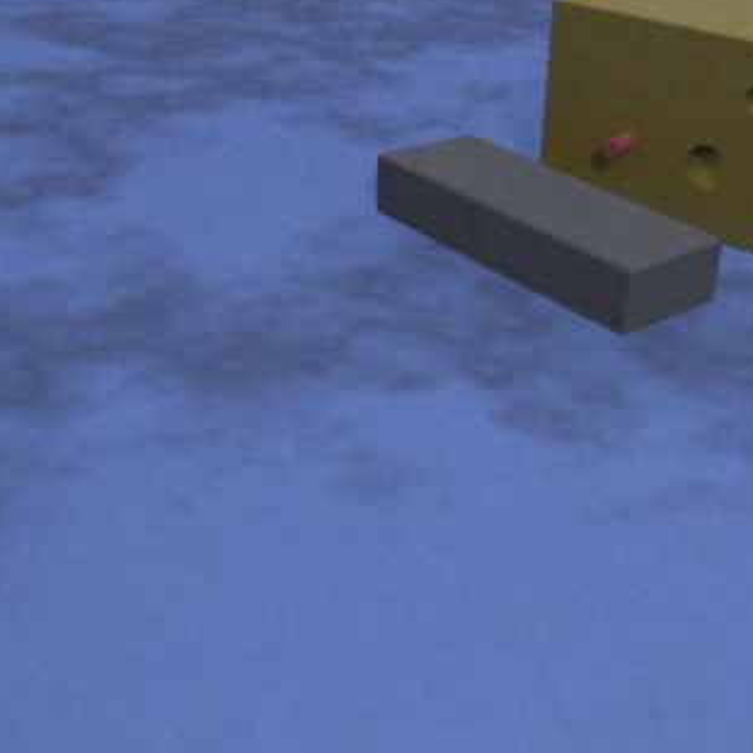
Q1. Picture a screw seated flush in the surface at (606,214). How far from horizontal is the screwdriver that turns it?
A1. 90°

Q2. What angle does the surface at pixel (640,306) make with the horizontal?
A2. 90°

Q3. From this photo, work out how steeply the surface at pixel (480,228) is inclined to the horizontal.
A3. 90°

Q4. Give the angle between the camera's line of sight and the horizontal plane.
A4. 29°

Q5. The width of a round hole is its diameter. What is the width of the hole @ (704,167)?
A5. 11 millimetres

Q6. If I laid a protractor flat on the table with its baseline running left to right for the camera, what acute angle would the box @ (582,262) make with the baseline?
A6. 52°

